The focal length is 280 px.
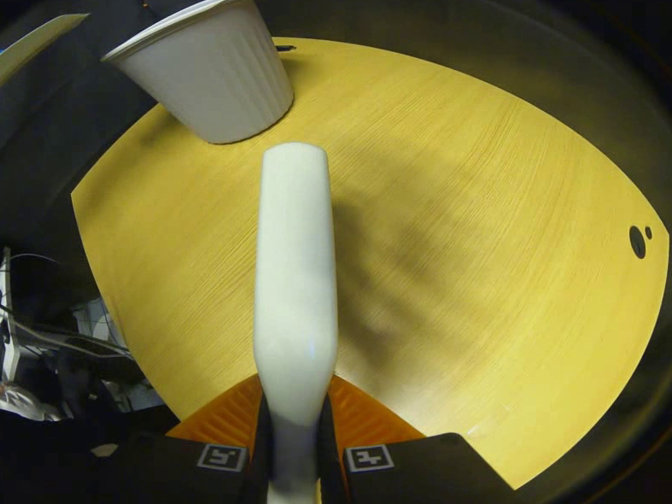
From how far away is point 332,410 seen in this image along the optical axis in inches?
3.91

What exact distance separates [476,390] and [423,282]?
12.3 centimetres

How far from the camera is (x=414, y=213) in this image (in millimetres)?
242

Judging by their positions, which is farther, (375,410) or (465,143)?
(465,143)

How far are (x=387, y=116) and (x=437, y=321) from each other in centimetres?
25.2

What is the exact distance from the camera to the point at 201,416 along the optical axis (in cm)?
8.2

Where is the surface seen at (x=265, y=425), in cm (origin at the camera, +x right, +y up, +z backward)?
(-2.5, -7.9, -8.7)

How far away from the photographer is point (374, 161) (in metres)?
0.264

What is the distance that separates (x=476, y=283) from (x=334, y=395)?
0.167 m

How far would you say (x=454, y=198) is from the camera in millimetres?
241

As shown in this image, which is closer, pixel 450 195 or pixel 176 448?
pixel 176 448

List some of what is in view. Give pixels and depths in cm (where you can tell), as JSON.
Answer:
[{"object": "yellow wooden table", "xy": [470, 229], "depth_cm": 23.1}, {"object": "broom", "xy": [295, 264]}]

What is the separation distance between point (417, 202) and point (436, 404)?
0.205 m

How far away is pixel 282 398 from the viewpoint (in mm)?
91

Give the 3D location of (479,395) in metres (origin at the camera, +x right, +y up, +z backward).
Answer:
(0.133, -0.139, -0.186)

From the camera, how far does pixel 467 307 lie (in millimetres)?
211

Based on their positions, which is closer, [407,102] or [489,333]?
[489,333]

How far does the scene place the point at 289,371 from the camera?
91 millimetres
